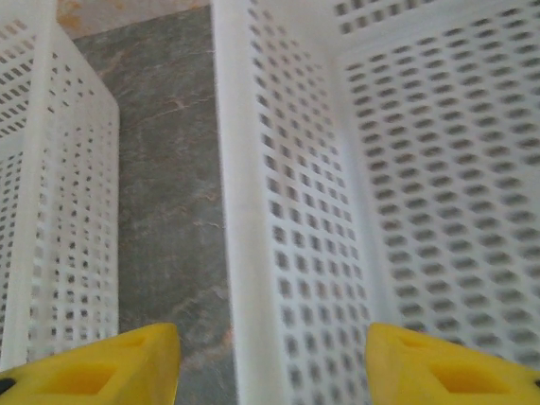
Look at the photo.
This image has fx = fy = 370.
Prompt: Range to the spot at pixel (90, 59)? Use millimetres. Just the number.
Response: 373

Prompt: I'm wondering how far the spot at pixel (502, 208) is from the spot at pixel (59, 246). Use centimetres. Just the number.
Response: 25.5

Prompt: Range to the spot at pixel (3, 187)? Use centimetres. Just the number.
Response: 35.8

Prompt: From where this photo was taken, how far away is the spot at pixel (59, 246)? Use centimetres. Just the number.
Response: 22.7

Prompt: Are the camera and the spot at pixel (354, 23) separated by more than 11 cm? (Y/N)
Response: Y

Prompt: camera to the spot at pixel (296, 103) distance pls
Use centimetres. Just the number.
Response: 20.5

